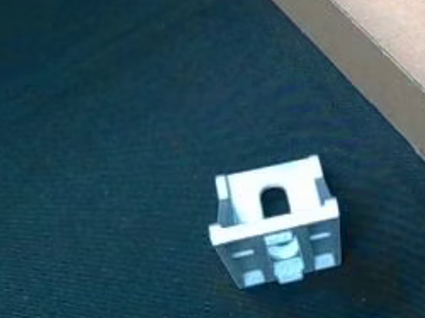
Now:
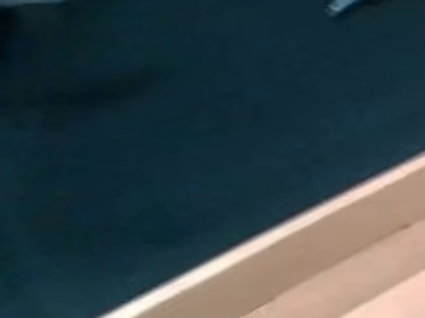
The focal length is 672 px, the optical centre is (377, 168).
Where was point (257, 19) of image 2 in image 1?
out of view
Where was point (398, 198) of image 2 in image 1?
out of view
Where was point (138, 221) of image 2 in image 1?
out of view
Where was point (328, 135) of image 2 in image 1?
out of view
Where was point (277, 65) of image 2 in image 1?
out of view
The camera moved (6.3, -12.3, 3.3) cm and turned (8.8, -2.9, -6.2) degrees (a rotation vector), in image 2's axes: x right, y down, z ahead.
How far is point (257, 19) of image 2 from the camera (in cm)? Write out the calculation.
In image 1: out of view, so can't triangulate
Depth by eye ≈ 37.2 cm
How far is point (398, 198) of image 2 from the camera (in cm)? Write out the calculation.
In image 1: out of view, so can't triangulate
Depth by eye ≈ 27.5 cm
